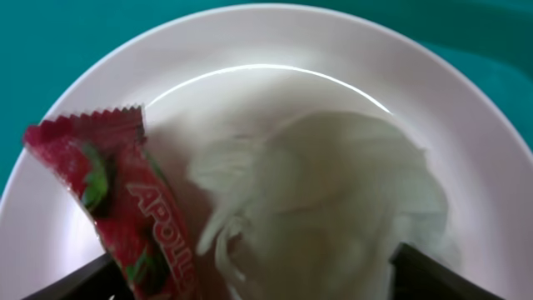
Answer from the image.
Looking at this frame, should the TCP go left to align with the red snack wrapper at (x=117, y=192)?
yes

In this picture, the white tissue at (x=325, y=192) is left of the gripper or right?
right

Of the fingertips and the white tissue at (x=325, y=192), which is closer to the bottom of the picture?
the fingertips

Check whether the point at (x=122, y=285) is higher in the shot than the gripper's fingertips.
no

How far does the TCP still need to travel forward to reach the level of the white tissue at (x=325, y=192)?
0.9 centimetres

